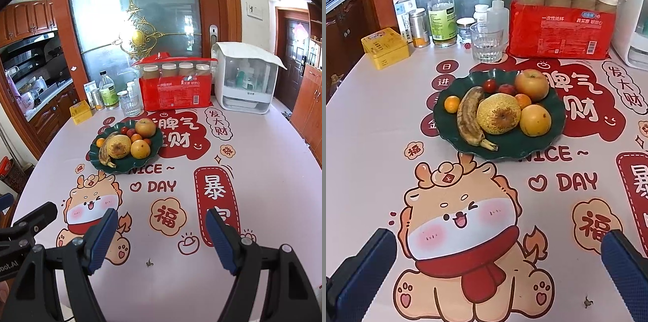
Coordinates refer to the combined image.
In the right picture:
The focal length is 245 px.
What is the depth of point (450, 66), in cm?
56.8
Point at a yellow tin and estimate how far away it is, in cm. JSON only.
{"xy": [385, 47], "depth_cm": 55.9}
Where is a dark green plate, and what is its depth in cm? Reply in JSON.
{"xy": [537, 147], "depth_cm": 38.8}
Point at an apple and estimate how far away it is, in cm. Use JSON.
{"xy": [531, 84], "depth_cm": 43.2}
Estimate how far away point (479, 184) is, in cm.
37.0
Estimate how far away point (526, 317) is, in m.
0.257
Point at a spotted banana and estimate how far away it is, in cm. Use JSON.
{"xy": [469, 120], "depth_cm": 39.8}
